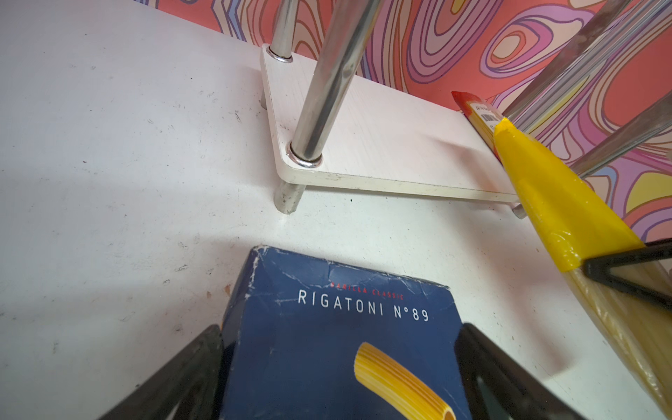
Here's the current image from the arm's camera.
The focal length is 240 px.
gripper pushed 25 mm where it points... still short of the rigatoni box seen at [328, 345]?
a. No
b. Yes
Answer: a. No
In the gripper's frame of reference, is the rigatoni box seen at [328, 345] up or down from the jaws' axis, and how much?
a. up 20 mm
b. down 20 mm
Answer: b. down 20 mm
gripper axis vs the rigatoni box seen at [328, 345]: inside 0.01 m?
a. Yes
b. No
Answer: b. No
